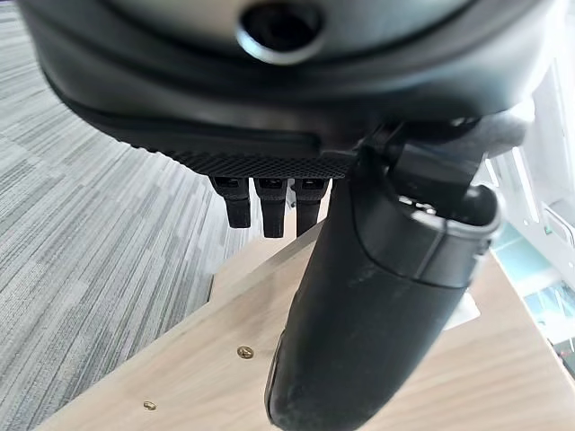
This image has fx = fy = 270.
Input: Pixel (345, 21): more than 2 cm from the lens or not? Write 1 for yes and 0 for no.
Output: 1
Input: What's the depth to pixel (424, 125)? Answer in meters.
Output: 0.053 m
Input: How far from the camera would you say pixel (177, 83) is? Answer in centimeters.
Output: 5.0 cm
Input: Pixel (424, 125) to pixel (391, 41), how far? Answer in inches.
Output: 0.7 in
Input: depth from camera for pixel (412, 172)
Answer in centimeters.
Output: 5.3 cm
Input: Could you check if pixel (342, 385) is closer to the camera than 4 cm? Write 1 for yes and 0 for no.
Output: 0
